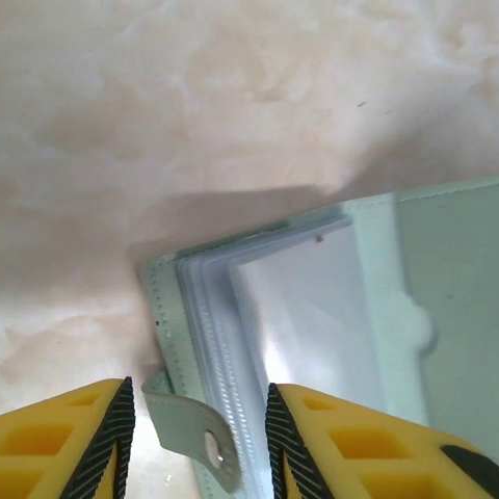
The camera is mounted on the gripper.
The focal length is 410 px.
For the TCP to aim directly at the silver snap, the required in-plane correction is 0.3cm to the right and 3.4cm down.
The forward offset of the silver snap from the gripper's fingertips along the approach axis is 1.4cm.
